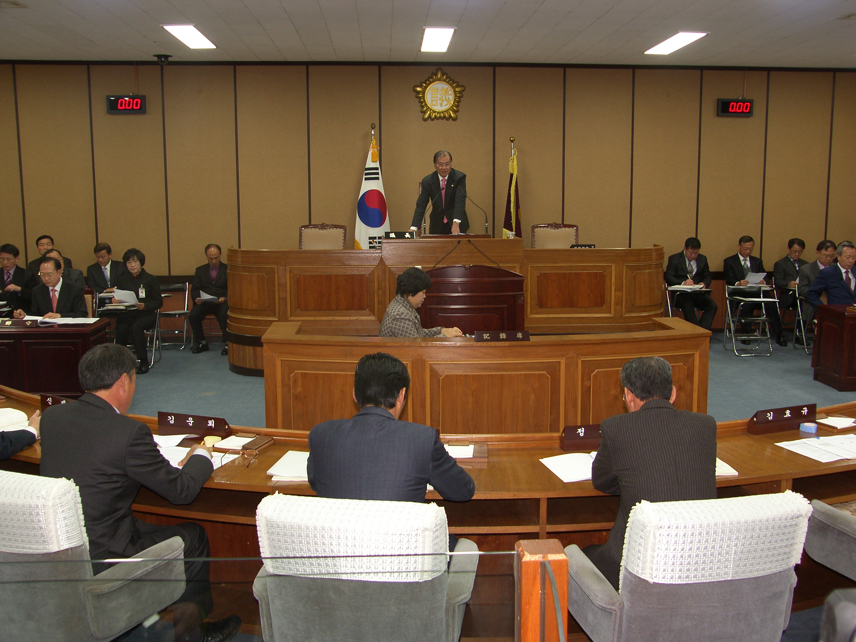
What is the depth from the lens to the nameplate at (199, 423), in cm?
382.8
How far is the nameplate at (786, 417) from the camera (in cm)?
379.4
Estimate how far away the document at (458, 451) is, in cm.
342.0
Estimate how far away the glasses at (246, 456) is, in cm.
348.7
